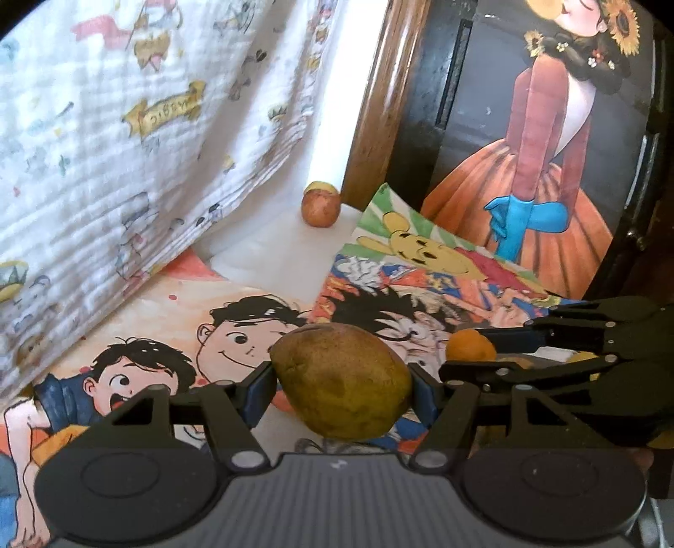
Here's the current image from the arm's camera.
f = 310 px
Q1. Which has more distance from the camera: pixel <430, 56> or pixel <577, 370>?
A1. pixel <430, 56>

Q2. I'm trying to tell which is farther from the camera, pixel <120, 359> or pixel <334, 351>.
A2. pixel <120, 359>

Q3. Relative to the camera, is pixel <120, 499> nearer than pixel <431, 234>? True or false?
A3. true

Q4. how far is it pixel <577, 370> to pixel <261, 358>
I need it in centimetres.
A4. 20.5

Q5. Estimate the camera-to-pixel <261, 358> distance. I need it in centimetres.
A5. 22.4

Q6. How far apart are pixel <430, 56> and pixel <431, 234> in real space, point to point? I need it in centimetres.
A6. 46.9

